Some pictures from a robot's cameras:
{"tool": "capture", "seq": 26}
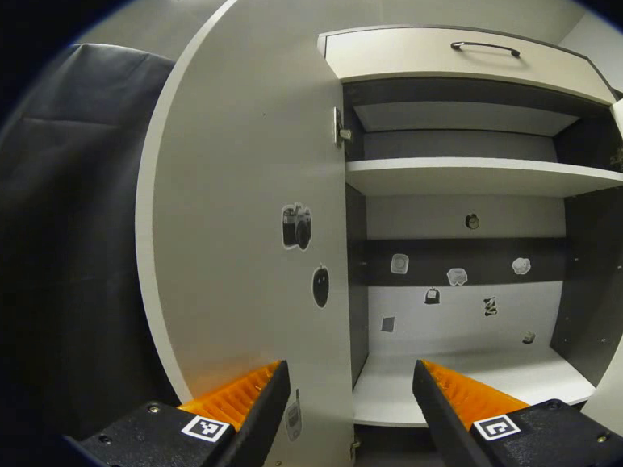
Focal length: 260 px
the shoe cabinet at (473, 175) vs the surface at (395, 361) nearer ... the shoe cabinet at (473, 175)
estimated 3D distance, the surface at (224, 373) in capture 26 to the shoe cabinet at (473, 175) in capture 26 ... 39.4 centimetres
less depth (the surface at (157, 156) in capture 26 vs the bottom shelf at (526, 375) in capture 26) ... the surface at (157, 156) in capture 26
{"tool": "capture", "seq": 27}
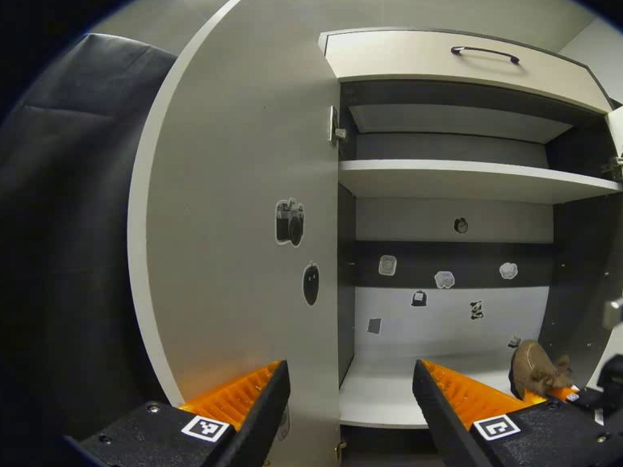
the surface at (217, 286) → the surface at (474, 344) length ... 62.6 centimetres
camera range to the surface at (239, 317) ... 13.5 centimetres
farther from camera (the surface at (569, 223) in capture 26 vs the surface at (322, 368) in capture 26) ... the surface at (569, 223) in capture 26
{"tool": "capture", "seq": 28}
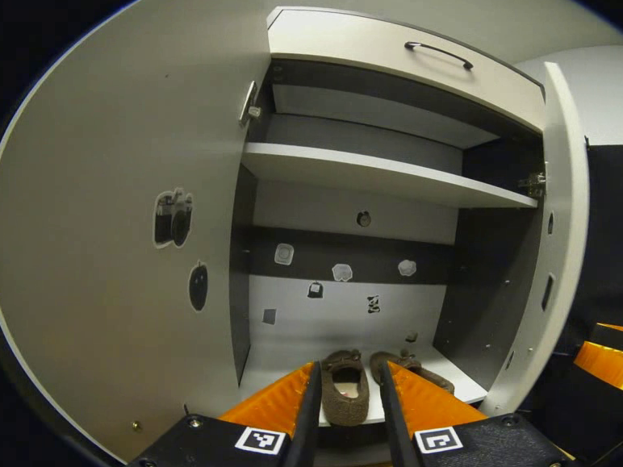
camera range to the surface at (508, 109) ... 29.3 centimetres
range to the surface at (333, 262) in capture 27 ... 31.4 centimetres
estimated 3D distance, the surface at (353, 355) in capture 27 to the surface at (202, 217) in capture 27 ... 58.7 centimetres
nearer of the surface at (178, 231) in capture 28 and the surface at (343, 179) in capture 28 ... the surface at (178, 231) in capture 28
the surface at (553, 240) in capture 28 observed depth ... 27.2 centimetres
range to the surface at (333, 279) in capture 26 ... 28.7 centimetres
